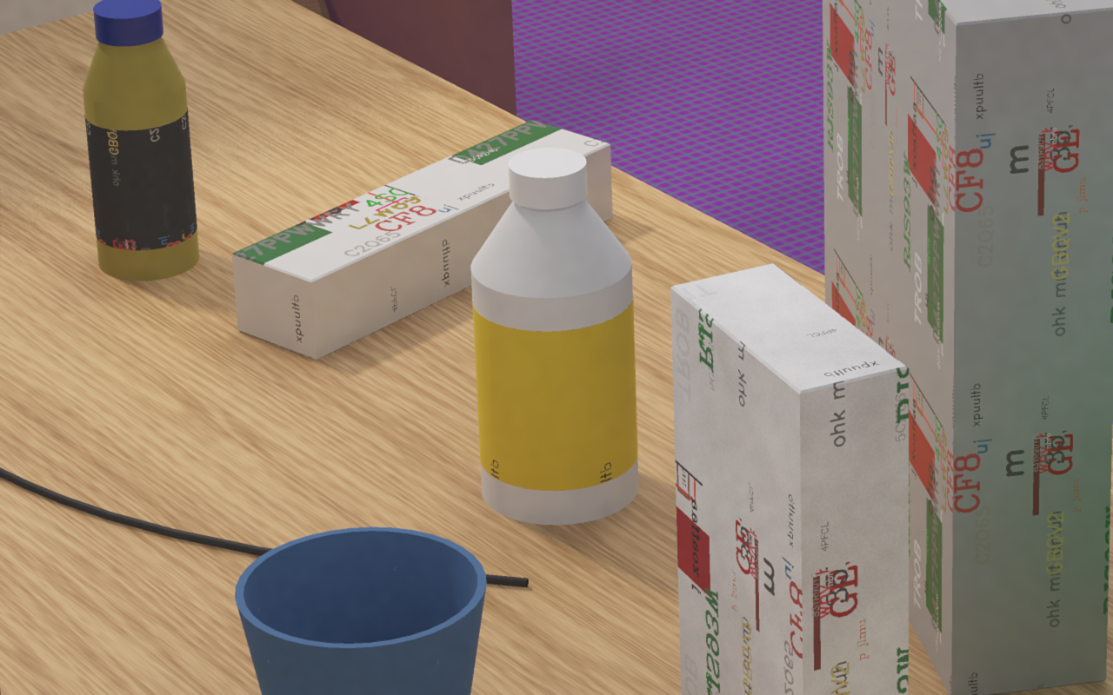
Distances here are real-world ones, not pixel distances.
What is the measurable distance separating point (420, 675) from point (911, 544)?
219 millimetres

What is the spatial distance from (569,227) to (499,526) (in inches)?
4.92

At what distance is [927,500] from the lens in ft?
4.764

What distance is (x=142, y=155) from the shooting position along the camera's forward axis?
1.782 metres

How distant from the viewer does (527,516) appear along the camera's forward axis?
1.584 meters

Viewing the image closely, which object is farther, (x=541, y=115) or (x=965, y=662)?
(x=541, y=115)

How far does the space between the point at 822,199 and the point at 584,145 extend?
182.0cm

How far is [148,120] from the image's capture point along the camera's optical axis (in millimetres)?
1777

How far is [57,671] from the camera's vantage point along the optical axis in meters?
1.492

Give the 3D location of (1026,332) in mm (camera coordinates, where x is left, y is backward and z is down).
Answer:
(-162, -1392, -5)

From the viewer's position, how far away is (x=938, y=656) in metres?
1.461

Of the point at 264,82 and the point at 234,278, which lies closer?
the point at 234,278

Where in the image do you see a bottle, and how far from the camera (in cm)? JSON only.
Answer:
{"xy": [555, 351], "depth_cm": 155.0}

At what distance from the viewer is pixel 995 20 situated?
1341 millimetres

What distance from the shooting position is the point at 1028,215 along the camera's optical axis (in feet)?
4.505

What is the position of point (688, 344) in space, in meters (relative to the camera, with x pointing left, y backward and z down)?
(-0.044, -1.347, -0.001)

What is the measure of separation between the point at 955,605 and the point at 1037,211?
15.2cm
